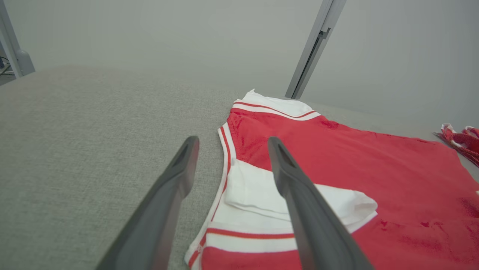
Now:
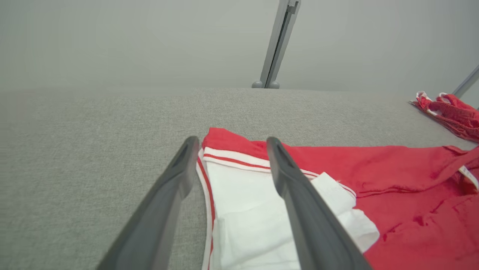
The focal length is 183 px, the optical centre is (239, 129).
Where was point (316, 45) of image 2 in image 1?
[343, 69]
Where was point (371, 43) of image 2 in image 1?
[400, 75]
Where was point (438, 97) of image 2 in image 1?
[464, 130]
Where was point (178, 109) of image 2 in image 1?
[208, 101]
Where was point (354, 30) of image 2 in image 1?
[383, 60]
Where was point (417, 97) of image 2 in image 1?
[442, 129]
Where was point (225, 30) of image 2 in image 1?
[259, 47]
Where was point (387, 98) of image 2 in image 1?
[411, 126]
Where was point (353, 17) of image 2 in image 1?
[383, 48]
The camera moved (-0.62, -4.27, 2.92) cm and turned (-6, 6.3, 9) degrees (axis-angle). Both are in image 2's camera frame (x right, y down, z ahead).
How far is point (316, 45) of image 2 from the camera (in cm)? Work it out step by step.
In image 1: (343, 69)
Lens distortion: small
With the camera's turn undone = (343, 69) rotated by (6, -6.3, -9) degrees = (310, 37)
Parallax in y = 37 - 45 = -8 px, too small to triangulate
Depth by eye ≈ 64.6 cm
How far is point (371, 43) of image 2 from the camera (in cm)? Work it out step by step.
In image 1: (400, 75)
Lens distortion: too large to triangulate
Depth by eye ≈ 67.9 cm
